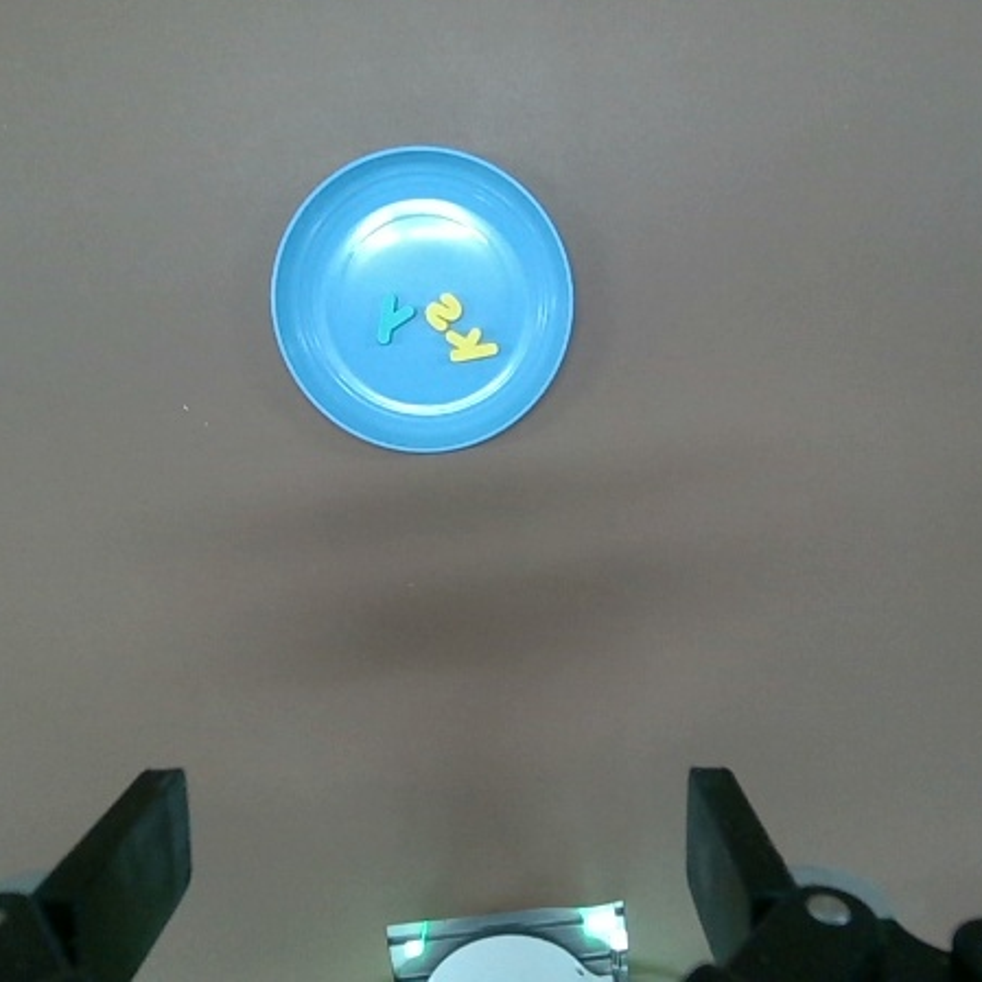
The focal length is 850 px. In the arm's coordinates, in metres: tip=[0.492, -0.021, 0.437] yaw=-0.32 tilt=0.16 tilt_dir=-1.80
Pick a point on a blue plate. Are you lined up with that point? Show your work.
Blue plate: pixel (423, 298)
Spot straight below the gripper: (469, 402)
Gap right in the picture ~ -0.029 m
Gap up in the picture ~ 0.072 m
Picture right, in the arm's axes = (cos(yaw), sin(yaw)) = (cos(-0.32), sin(-0.32)) = (0.949, -0.315)
Picture up, in the arm's axes = (-sin(yaw), cos(yaw)) = (0.315, 0.949)
Move = gap right * picture right + gap up * picture up = -0.029 * (0.949, -0.315) + 0.072 * (0.315, 0.949) = (-0.005, 0.077) m
Target = tip + move = (0.492, -0.021) + (-0.005, 0.077) = (0.487, 0.056) m
Distance to move = sqrt((-0.005)**2 + 0.077**2) = 0.077 m
Lined up (within 0.02 m)? 0.077 >= 0.02, so no
